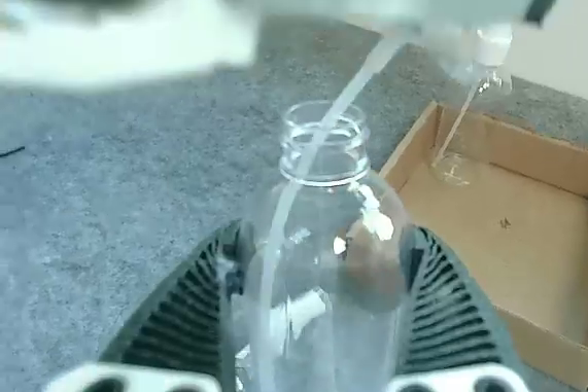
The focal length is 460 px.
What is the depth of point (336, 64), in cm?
48.0
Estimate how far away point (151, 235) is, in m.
0.311
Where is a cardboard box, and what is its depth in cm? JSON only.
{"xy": [543, 226], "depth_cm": 32.4}
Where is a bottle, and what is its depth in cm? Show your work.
Location: (340, 289)
Opposite edges: (255, 244), (398, 252)
Size in the image = √((398 − 255)² + (252 − 244)²) = 143 px
Actual size ≈ 3.3 cm
Distance = focal length × actual size / size in the image = 460 × 3.3 / 143 = 10.6 cm
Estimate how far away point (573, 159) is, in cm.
33.5
